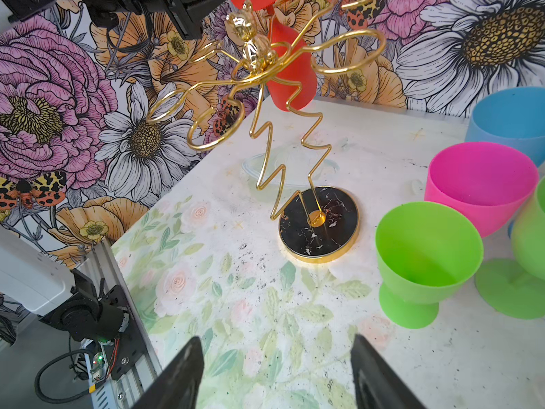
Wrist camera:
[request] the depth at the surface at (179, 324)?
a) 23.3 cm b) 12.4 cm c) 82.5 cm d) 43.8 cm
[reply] d) 43.8 cm
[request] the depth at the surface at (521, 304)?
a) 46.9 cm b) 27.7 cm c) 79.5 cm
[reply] b) 27.7 cm
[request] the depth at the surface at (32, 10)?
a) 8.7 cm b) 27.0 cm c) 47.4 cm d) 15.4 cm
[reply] b) 27.0 cm
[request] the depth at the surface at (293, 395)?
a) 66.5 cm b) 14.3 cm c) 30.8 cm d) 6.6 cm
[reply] c) 30.8 cm
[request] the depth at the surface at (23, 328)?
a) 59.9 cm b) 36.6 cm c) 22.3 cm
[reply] a) 59.9 cm
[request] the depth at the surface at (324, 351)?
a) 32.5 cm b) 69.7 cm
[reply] a) 32.5 cm
